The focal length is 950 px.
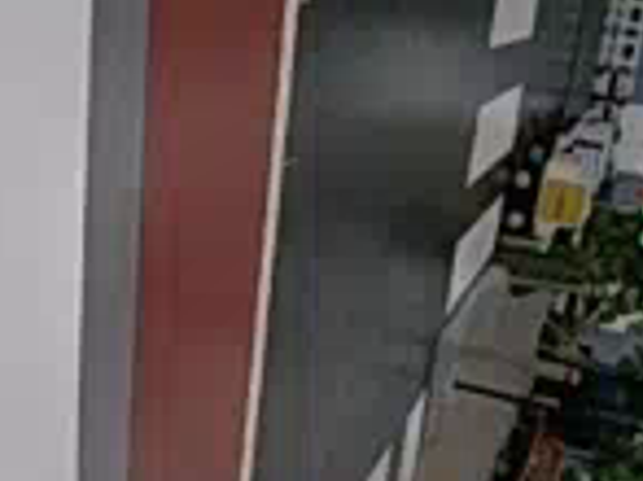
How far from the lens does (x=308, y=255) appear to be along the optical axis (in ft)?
11.868

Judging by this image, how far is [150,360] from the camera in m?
2.441

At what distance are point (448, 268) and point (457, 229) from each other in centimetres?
28.1

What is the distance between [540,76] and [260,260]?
691.4 centimetres

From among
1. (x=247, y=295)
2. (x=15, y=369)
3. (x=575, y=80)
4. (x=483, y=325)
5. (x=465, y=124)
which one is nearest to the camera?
(x=15, y=369)

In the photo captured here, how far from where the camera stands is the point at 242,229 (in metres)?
2.893

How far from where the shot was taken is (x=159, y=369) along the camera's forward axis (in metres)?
2.494

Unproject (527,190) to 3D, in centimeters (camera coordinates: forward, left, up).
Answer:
(893.3, -182.2, 44.4)

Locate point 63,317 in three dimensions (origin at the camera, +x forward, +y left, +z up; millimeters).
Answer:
(469, 131, -39)

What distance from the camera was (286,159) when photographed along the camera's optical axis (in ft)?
10.365

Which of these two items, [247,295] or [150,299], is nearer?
[150,299]

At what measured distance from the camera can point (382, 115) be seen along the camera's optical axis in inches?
168.45

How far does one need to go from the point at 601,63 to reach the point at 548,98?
472.4 centimetres

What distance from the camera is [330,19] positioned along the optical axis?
3.323 meters

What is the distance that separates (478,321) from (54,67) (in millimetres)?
7698

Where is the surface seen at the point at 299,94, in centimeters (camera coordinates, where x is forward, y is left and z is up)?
(316.7, 8.2, 48.0)

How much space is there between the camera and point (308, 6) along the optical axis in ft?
10.182

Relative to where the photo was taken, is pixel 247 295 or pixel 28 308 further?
pixel 247 295

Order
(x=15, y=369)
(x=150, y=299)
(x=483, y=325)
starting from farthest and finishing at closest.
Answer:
(x=483, y=325), (x=150, y=299), (x=15, y=369)

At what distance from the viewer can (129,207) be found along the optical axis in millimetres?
2171

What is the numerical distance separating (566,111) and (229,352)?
9.656m

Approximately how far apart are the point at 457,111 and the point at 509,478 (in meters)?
6.805

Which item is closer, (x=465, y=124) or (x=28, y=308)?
(x=28, y=308)
